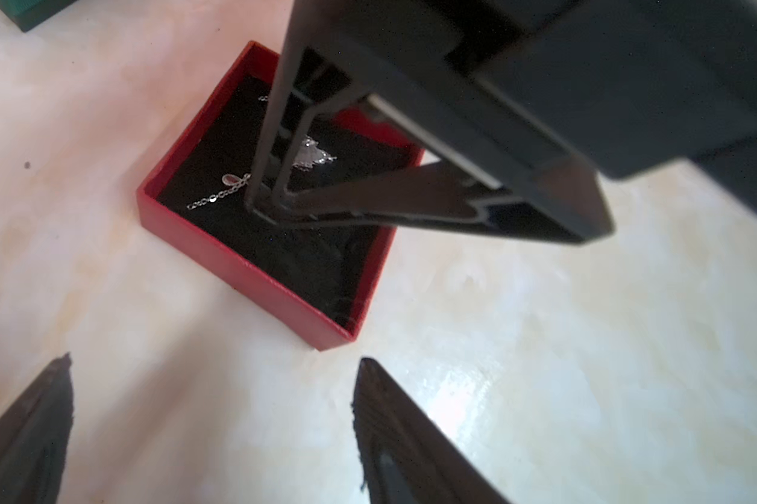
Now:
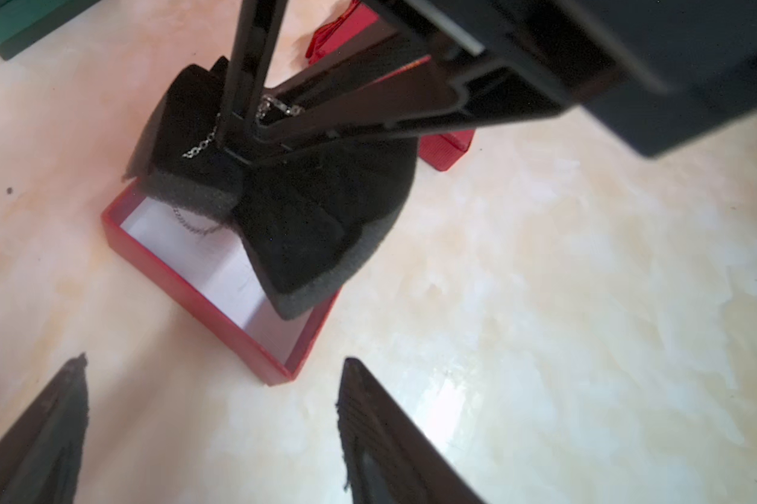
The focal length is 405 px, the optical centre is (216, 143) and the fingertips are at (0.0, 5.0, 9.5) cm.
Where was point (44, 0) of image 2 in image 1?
out of view
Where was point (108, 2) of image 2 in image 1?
out of view
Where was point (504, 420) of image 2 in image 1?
[545, 422]
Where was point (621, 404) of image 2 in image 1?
[674, 411]
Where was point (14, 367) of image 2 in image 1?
[29, 347]
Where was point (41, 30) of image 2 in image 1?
[61, 1]
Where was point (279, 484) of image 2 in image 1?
[303, 477]
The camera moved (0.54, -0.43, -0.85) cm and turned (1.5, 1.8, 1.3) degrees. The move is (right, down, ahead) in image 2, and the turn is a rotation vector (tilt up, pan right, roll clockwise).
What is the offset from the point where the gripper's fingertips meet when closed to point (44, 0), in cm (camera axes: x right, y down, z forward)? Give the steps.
Same point in image 1: out of view, so can't triangulate
Depth by eye ≈ 20.2 cm
Right of the camera ≈ -8.6 cm
Down from the camera ≈ -6.7 cm
From the fingertips = (right, down, depth) − fingertips = (-8.6, -6.7, 20.2) − (0.0, 5.0, 9.5) = (-8.6, -11.7, 10.7) cm
Between the fingers? no
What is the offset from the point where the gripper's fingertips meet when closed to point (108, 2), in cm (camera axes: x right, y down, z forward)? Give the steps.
Same point in image 1: out of view, so can't triangulate
Depth by eye ≈ 23.8 cm
Right of the camera ≈ -6.3 cm
Down from the camera ≈ -7.8 cm
From the fingertips = (right, down, depth) − fingertips = (-6.3, -7.8, 23.8) − (0.0, 5.0, 9.5) = (-6.3, -12.8, 14.3) cm
Between the fingers? no
